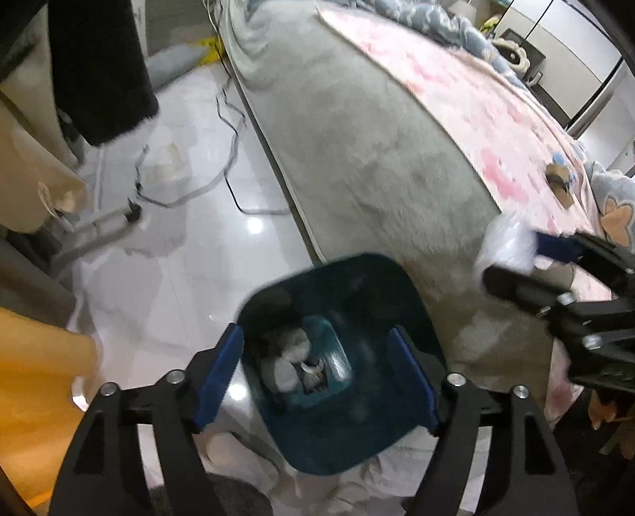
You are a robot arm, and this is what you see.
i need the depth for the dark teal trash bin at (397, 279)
30.8 cm

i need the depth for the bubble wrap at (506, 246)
11.6 cm

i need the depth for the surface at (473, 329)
21.3 cm

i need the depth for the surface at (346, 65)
29.3 cm

